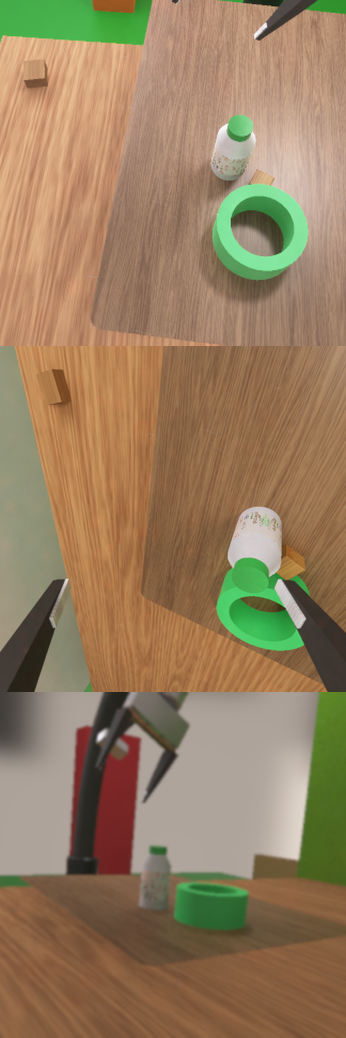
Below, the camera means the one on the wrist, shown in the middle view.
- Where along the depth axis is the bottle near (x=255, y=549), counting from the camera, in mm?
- That's 215 millimetres.
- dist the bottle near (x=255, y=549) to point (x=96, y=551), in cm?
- About 32.0 centimetres, straight-line.
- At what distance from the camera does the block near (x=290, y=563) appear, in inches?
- Depth: 10.6 inches.
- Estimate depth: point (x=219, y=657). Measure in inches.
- The depth is 17.5 inches.
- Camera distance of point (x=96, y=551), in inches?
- Approximately 17.3 inches.
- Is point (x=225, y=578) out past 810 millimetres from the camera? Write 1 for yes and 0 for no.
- 0
